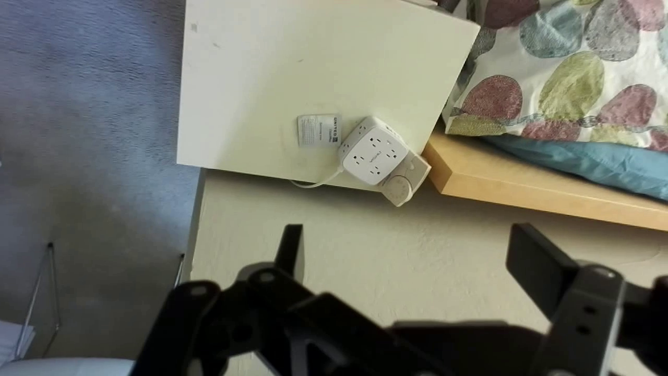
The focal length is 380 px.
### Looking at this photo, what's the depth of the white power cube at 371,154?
around 0.714 m

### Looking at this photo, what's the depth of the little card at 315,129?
around 0.696 m

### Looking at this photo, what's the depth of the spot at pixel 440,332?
around 0.094 m

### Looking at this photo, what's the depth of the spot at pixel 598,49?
around 0.638 m

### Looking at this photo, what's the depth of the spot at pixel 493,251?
around 0.784 m

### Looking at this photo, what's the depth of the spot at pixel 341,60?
around 0.626 m

